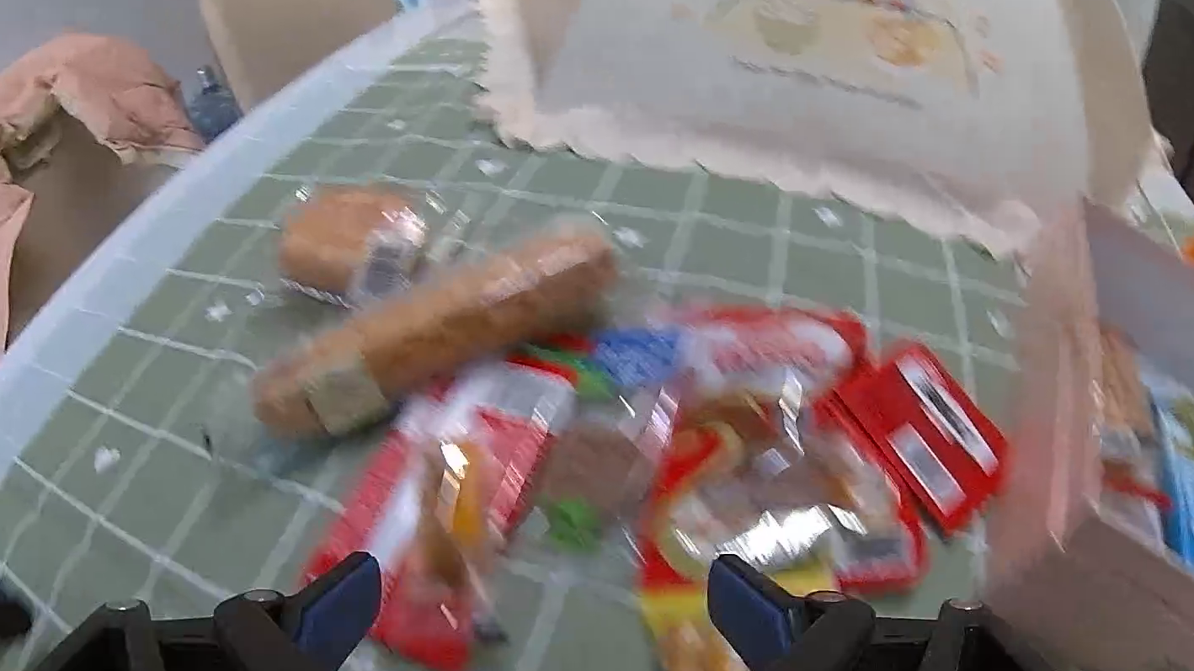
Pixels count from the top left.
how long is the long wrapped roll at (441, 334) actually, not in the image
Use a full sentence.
Judging from the image, the long wrapped roll at (441, 334) is about 15.3 centimeters long.

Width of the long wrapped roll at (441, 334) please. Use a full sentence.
The breadth of the long wrapped roll at (441, 334) is about 3.9 centimeters.

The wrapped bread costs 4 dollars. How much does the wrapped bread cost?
The wrapped bread costs 4 dollars.

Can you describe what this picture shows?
A blurry view from above a gripper shows wrapped bread and colourful food packets on a green checked table covering, with a cream frilled cover behind and an open box on the right.

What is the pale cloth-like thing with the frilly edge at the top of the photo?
A cream fabric cover

